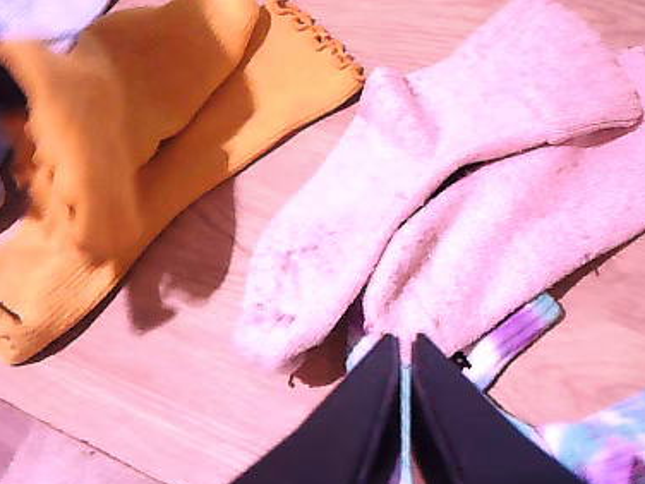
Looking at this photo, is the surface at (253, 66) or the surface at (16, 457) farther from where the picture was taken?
surface at (16, 457)
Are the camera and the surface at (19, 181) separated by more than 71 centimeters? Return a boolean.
false
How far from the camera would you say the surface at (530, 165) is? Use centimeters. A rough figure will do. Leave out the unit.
32
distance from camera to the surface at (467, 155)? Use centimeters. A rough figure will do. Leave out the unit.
32
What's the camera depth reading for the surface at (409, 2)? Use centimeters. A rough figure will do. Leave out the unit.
42
